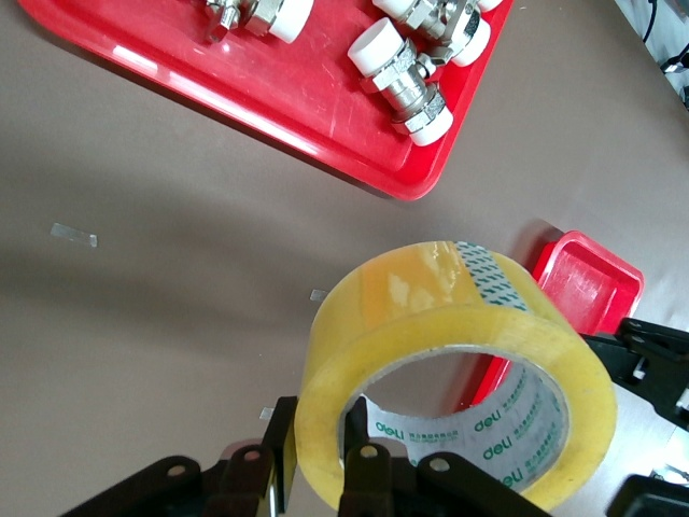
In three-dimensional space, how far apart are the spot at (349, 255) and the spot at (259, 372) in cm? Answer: 14 cm
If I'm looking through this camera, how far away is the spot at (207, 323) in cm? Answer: 36 cm
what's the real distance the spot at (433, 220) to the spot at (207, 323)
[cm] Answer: 25 cm
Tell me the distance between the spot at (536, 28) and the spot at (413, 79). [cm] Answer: 20 cm
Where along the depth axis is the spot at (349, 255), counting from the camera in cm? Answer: 41 cm
